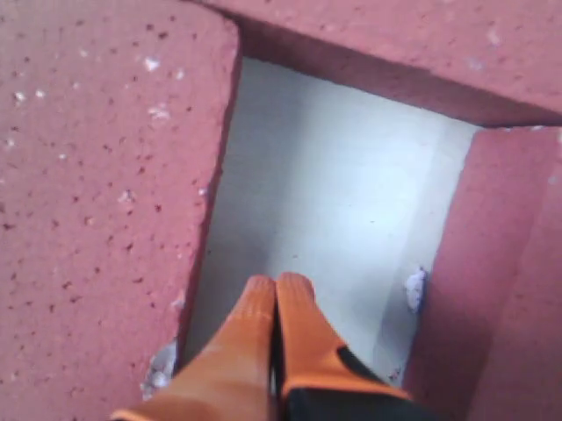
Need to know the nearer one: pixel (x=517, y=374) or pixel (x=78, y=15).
Pixel (x=78, y=15).
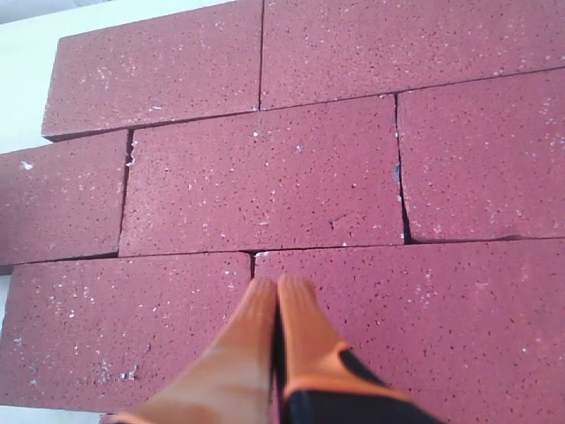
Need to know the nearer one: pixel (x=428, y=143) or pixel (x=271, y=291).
Pixel (x=271, y=291).
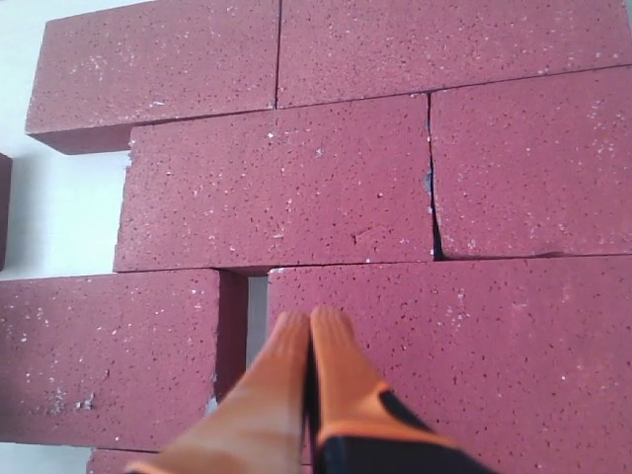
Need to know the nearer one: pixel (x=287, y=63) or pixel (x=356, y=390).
Pixel (x=356, y=390).
